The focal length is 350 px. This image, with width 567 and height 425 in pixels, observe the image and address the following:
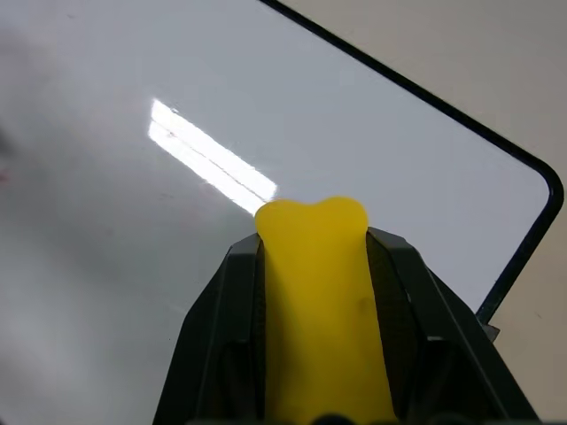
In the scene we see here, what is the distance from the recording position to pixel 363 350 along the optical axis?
0.272 ft

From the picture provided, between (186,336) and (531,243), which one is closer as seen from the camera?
(186,336)

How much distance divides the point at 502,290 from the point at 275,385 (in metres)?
0.081

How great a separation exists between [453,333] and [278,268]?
45 mm

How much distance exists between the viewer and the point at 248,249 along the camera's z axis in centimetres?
8.7

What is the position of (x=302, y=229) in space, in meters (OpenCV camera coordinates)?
(0.007, 0.005, 0.098)

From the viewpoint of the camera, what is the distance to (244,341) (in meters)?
0.061

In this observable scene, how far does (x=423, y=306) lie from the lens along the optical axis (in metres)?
0.065

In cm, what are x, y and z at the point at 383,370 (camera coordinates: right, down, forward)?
(2.4, 3.7, 8.1)

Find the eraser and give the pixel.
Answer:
[320,291]

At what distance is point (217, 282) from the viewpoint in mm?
75

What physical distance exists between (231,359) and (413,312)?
1.35 inches

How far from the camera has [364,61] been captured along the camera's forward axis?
0.142 meters

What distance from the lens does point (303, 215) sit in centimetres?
9.9

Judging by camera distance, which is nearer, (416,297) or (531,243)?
(416,297)

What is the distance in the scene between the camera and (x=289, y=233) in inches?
3.83

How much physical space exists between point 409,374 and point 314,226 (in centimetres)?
4.5
